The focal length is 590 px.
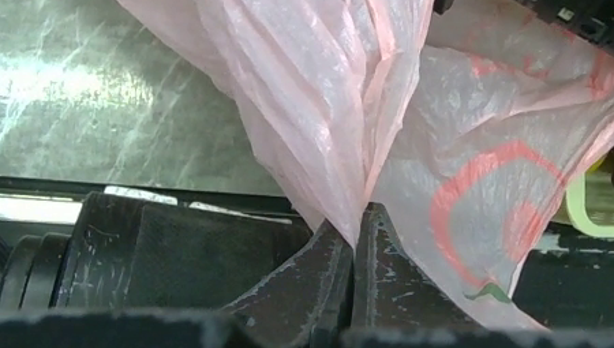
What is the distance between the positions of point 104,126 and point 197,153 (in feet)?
0.144

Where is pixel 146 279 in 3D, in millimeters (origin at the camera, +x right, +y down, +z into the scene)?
(-40, 27, 160)

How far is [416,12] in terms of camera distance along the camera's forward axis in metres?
0.126

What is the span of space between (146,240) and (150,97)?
146 millimetres

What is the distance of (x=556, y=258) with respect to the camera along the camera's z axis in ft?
1.162

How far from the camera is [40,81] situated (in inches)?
11.21

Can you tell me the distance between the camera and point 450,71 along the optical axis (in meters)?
0.227

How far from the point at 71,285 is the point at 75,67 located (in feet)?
0.531

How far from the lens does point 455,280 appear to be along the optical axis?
0.719 feet

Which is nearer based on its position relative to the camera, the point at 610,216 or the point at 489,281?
the point at 489,281

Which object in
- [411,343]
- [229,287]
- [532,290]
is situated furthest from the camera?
[532,290]

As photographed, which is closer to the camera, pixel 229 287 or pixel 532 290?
pixel 229 287

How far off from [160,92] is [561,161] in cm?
19.0

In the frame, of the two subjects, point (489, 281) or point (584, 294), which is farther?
point (584, 294)

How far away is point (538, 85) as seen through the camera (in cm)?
22.4

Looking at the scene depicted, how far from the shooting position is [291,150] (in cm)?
12.6

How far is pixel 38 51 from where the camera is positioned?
284mm

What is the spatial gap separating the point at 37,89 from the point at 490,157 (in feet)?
0.673

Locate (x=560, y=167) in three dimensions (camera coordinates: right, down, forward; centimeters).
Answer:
(10.0, -0.2, 22.2)

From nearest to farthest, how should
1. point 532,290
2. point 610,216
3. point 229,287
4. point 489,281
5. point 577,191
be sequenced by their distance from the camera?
point 229,287 → point 489,281 → point 577,191 → point 610,216 → point 532,290

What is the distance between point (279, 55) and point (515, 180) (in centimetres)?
13.7

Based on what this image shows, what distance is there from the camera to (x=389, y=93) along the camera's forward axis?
12.5cm

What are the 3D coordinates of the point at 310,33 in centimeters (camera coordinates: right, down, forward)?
(0.1, -3.0, 12.5)
